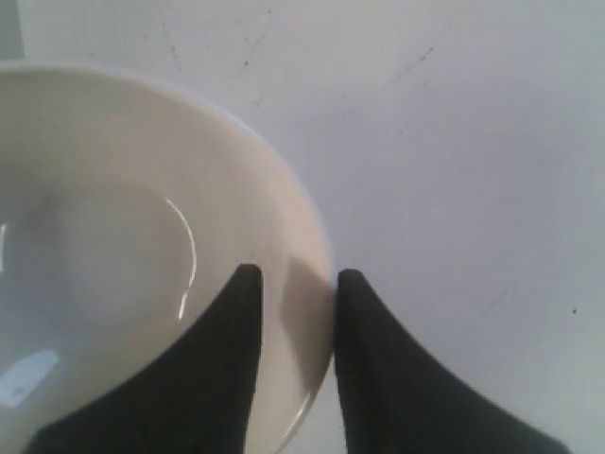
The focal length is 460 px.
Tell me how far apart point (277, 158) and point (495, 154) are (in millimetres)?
74

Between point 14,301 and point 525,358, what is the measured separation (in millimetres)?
171

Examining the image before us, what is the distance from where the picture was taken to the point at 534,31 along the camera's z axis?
6.22 inches

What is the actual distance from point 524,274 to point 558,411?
0.06 meters

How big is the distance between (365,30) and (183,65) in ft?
0.19

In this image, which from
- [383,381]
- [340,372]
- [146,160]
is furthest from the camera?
[146,160]

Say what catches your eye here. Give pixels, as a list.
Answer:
- clear plastic bowl [114, 218]

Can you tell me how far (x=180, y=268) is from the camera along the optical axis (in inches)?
5.82

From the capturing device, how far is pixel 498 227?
0.529 feet

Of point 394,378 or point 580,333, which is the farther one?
point 580,333

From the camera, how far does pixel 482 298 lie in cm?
16.4

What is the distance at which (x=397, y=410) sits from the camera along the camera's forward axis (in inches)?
2.74

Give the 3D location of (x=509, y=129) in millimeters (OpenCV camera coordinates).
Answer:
(70, -26, 158)

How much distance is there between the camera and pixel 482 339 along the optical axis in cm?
16.6

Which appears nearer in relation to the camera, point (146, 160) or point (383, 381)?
point (383, 381)

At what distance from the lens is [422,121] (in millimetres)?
154

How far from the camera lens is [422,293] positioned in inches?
6.37

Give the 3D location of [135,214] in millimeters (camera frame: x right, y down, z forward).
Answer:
(-51, 2, 144)
